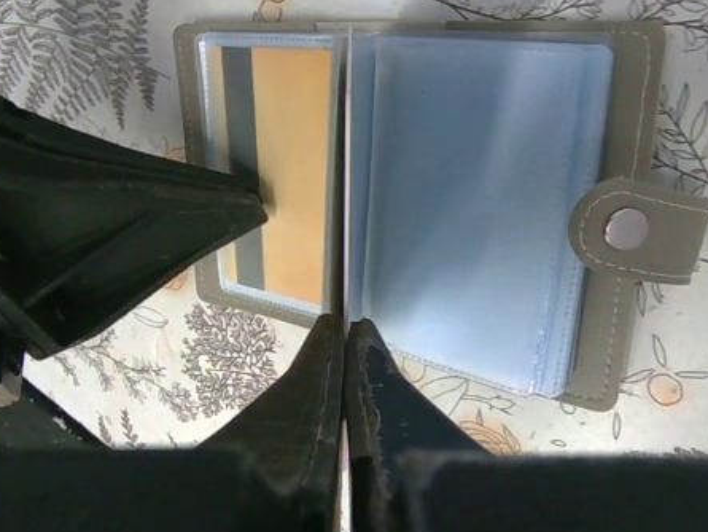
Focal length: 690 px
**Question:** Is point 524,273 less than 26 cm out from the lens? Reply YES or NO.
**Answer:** YES

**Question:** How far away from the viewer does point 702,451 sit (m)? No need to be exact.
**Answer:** Point 702,451 sits about 0.19 m away.

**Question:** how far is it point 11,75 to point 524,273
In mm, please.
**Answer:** 247 mm or so.

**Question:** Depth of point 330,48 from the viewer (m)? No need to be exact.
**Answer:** It's about 0.21 m away.

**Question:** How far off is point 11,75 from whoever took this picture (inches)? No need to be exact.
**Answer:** 12 in from the camera.

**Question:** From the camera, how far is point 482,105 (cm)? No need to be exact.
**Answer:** It's 18 cm away.

